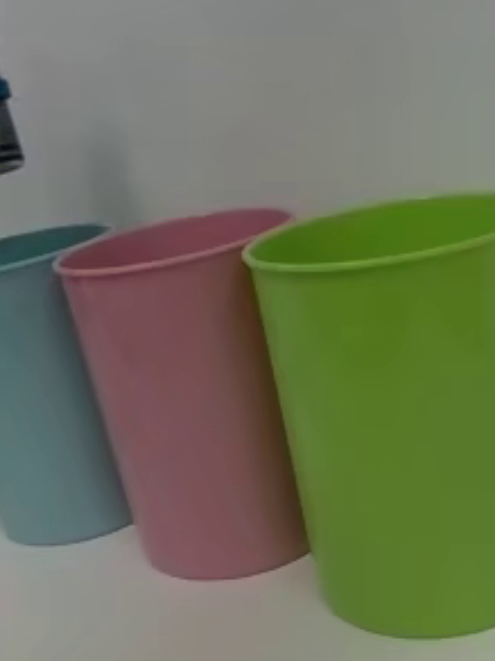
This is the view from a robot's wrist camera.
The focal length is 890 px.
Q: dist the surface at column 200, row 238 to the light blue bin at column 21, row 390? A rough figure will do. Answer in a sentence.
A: As the crow flies, the surface at column 200, row 238 to the light blue bin at column 21, row 390 is 0.17 meters.
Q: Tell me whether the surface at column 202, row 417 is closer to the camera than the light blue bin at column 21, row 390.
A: Yes
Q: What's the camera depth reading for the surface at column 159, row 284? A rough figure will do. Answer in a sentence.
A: The range from the camera to the surface at column 159, row 284 is 0.50 meters.
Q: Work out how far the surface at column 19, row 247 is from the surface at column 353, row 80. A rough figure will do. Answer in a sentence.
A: The segment joining the surface at column 19, row 247 and the surface at column 353, row 80 has a length of 0.31 meters.
